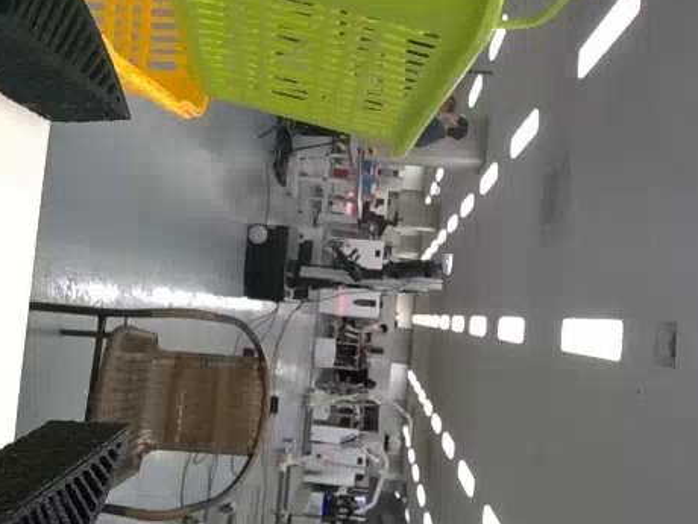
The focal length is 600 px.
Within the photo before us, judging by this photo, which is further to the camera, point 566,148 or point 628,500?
point 566,148

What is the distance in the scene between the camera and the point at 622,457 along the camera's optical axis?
3.834 meters

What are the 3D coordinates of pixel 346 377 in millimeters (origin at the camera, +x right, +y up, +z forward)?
(-37, -1706, 8808)

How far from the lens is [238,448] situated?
188.1cm

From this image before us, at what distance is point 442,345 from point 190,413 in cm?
765.9

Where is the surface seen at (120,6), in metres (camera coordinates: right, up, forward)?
(-0.213, 0.238, 0.554)

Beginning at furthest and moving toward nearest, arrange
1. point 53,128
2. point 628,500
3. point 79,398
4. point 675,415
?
point 628,500
point 675,415
point 79,398
point 53,128

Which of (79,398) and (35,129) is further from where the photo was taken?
(79,398)

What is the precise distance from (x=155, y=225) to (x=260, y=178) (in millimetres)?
2162

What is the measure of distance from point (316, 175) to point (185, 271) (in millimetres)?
4200

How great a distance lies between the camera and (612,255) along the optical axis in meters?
4.279

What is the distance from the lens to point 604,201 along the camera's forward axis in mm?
4478

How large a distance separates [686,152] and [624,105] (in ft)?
3.350

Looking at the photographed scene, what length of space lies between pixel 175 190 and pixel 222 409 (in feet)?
4.799

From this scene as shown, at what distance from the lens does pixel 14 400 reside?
24.58 inches

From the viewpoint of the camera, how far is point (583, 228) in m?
4.828

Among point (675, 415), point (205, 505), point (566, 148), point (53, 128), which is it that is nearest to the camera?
point (205, 505)

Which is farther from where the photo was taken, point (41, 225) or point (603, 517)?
point (603, 517)

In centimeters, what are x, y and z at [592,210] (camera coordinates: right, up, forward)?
(189.6, 40.1, 468.6)

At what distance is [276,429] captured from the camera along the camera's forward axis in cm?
674.3

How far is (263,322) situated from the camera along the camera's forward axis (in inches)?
214.26

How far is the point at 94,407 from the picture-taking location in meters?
1.455

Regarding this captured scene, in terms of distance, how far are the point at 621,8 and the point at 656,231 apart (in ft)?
6.031
